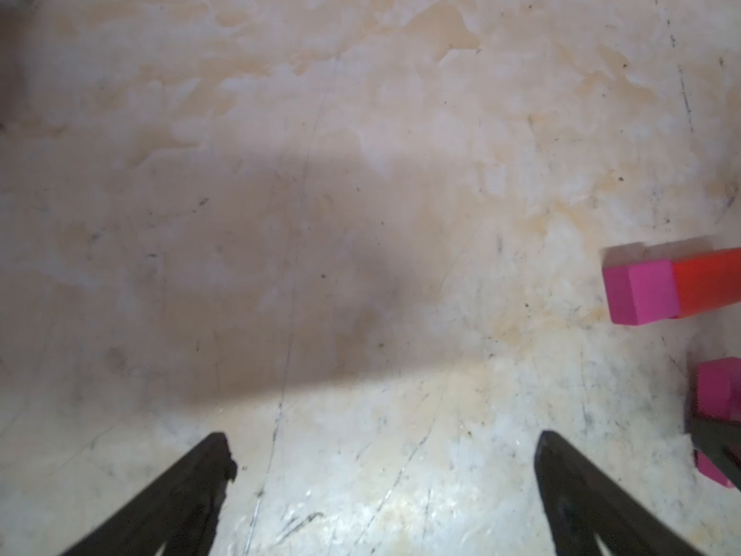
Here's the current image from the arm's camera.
Prompt: In gripper terms, how much left/right and up/down until the tool tip points at the red-orange block at (714,282)?
(a) left by 0.189 m, up by 0.001 m
(b) right by 0.189 m, up by 0.001 m
Response: (b) right by 0.189 m, up by 0.001 m

Prompt: Determine the displacement, expressed in the gripper frame, that brings the fingertips to the magenta block at (642,294).
(a) right by 0.138 m, up by 0.002 m, forward by 0.081 m
(b) left by 0.138 m, up by 0.002 m, forward by 0.081 m
Response: (a) right by 0.138 m, up by 0.002 m, forward by 0.081 m

Prompt: please estimate depth for the red-orange block at (714,282)
(a) 0.179 m
(b) 0.313 m
Response: (a) 0.179 m

